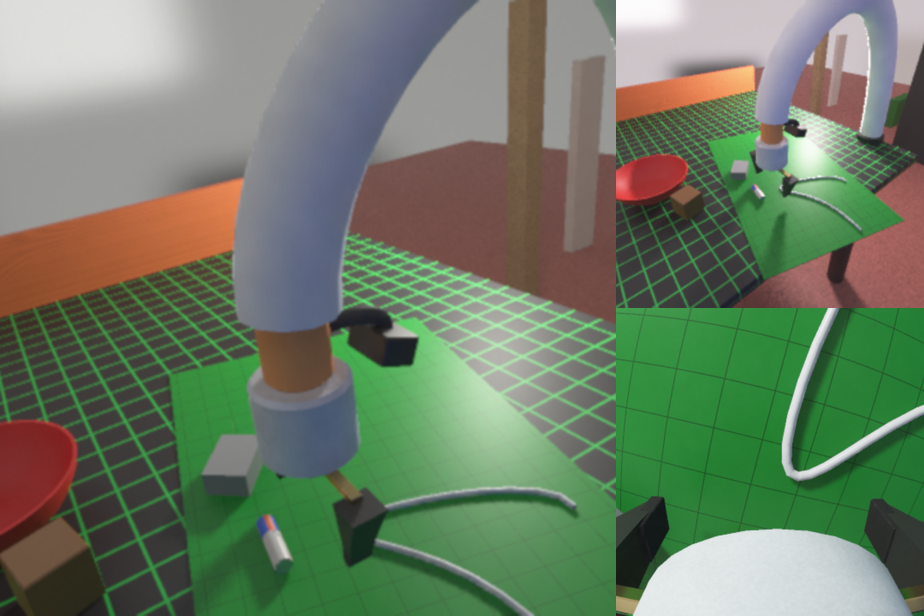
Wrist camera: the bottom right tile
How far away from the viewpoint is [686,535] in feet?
0.50

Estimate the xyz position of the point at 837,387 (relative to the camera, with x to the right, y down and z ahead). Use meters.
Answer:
(0.034, -0.037, 0.124)

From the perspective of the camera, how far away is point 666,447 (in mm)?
133

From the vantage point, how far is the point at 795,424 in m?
0.13

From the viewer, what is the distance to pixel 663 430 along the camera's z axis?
0.426 feet

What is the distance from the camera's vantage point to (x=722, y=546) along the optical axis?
0.05 m

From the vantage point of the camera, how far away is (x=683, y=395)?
124 millimetres

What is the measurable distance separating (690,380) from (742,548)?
0.331 feet

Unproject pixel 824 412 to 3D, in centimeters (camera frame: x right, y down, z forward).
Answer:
(2.8, -2.5, 12.8)

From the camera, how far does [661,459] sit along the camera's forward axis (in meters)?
0.14

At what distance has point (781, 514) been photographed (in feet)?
0.48

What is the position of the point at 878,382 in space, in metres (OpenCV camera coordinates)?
(0.057, -0.041, 0.123)

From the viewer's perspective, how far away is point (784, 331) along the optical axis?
11.5 cm

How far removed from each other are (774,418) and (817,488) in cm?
4.5
